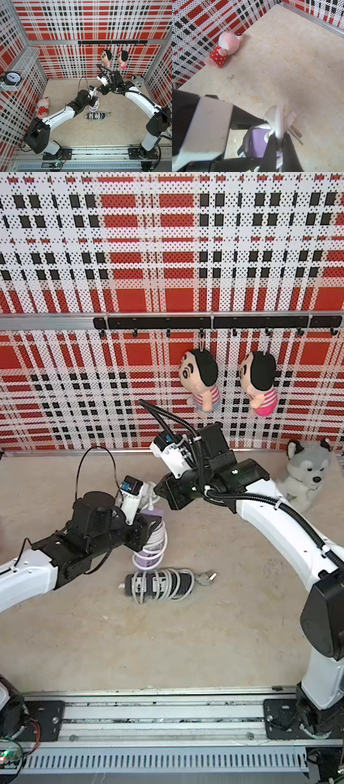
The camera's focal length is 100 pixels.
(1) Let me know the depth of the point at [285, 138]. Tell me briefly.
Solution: The distance from the camera to the point at [285, 138] is 0.084 meters.
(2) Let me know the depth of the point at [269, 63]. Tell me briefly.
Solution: The distance from the camera to the point at [269, 63] is 0.454 meters.
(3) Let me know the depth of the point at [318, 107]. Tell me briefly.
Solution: The distance from the camera to the point at [318, 107] is 0.306 meters.
